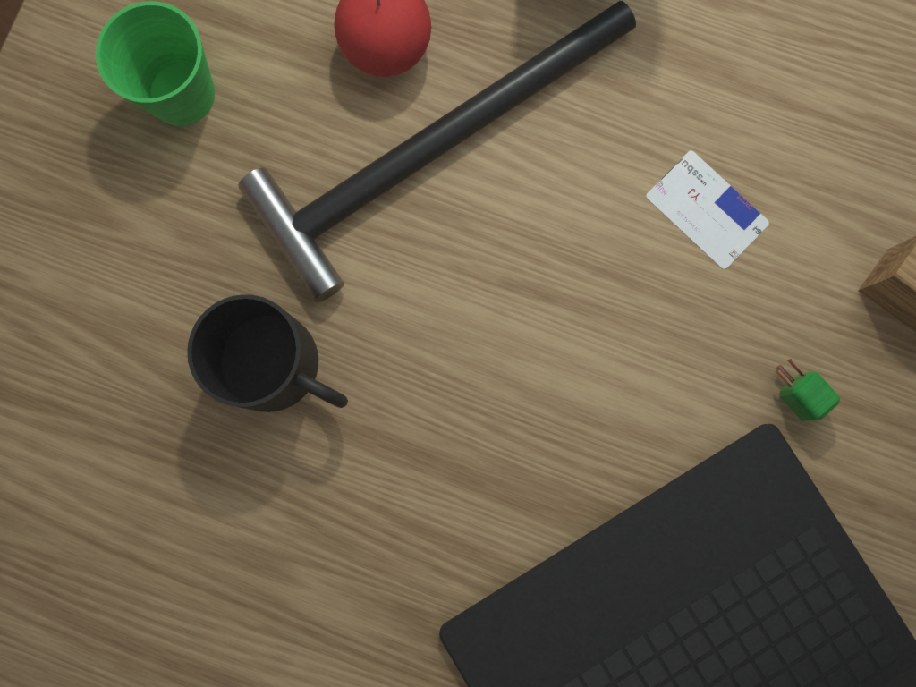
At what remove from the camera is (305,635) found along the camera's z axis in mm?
680

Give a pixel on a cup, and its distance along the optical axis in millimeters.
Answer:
[156, 62], 718 millimeters

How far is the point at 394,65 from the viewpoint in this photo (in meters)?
0.69

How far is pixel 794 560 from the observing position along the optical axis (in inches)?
26.49

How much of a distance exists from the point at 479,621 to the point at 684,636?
15.2 cm

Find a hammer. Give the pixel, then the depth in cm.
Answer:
(416,152), 69.9 cm

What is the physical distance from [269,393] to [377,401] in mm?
83

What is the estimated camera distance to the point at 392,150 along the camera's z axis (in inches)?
27.70

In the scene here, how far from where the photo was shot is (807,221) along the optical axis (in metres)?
0.72

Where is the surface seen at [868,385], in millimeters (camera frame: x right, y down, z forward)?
(318, 32, 701)

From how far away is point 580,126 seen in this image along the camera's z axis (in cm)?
72.7

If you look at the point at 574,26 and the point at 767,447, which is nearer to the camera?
the point at 767,447

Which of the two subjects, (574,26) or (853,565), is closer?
(853,565)

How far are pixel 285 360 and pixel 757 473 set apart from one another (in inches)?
14.54

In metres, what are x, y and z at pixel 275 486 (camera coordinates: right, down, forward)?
(-0.140, 0.109, 0.693)

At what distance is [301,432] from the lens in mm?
698

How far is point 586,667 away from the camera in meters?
0.67

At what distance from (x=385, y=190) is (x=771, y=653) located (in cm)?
45.3

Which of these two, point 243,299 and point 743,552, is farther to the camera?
point 743,552
